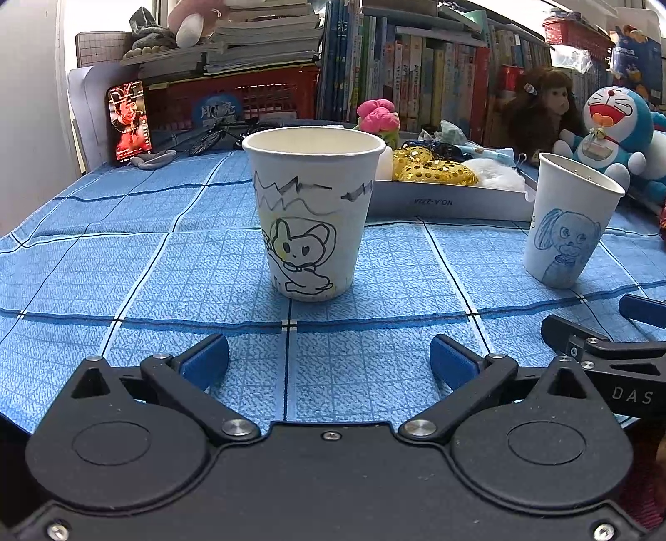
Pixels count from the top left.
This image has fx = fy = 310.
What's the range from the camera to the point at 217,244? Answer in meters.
The distance between the lens and the point at 217,244 is 0.227 m.
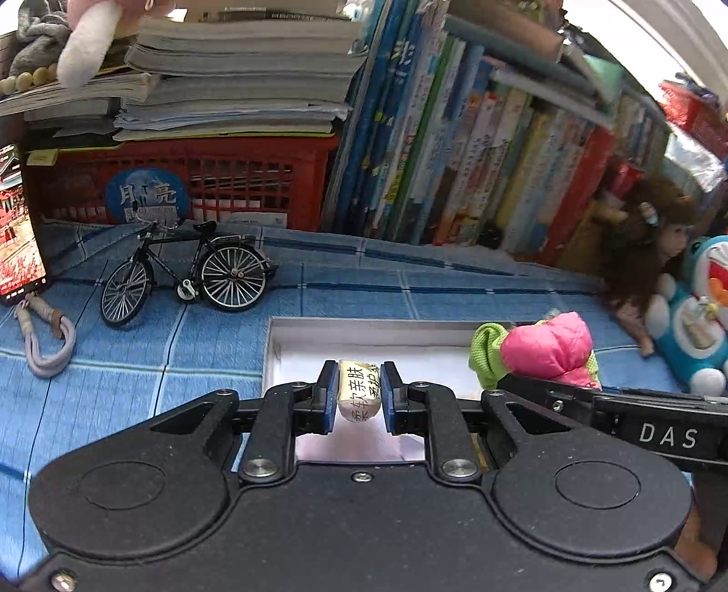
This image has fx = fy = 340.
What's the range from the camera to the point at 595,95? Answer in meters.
The distance between the lens and the point at 595,95 is 0.305 m.
